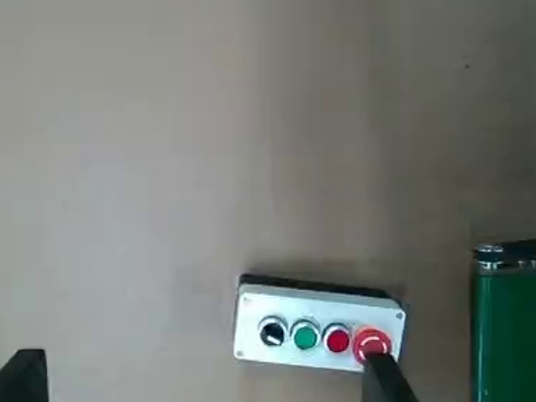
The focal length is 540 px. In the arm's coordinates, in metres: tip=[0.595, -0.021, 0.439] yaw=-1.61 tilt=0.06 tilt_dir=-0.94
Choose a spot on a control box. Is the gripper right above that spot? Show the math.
Control box: at (318, 328)
Where the gripper would land: (218, 195)
Gap right in the picture ≈ 0.100 m
Gap up in the picture ≈ -0.128 m
Picture right, in the arm's axes = (cos(yaw), sin(yaw)) = (cos(-1.61), sin(-1.61)) = (-0.039, -0.999)
Picture up, in the arm's axes = (-sin(yaw), cos(yaw)) = (0.999, -0.039)
Move = gap right × picture right + gap up × picture up = 0.100 × (-0.039, -0.999) + (-0.128) × (0.999, -0.039) = (-0.132, -0.095) m
Target = tip + move = (0.595, -0.021) + (-0.132, -0.095) = (0.463, -0.116) m
Distance to move = √((-0.132)² + (-0.095)²) = 0.163 m
Lined up (within 0.02 m)? 0.163 ≥ 0.02, so no
